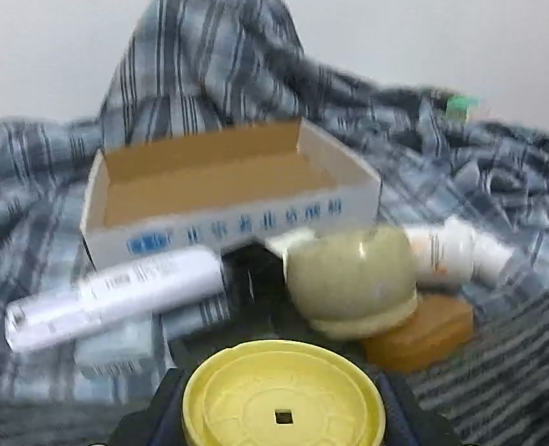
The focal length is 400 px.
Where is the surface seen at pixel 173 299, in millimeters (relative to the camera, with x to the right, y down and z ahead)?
(-62, 46, 235)

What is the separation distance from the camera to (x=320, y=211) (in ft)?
1.039

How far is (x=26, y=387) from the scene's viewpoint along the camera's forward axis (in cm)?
19.7

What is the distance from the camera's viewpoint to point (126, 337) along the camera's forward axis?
0.210 metres

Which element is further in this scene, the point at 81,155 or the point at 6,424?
the point at 81,155

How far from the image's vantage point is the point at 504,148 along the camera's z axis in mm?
386

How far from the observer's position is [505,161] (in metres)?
0.367

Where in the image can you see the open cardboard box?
(230, 200)

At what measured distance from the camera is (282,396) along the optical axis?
10.2cm

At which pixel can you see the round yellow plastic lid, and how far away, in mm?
(283, 423), 94 mm

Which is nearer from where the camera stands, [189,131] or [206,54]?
[206,54]

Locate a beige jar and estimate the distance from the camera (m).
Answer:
(353, 284), 0.193 m

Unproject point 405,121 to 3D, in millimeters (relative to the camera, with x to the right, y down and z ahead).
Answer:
(163, -131, 473)

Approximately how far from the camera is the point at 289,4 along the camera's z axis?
56.7cm

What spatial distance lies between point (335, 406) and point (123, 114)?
402 mm

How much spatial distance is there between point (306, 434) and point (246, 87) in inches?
16.94

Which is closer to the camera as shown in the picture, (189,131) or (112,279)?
(112,279)

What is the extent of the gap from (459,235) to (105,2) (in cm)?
55.5

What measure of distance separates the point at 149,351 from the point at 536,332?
219 millimetres

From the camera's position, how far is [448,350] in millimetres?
188
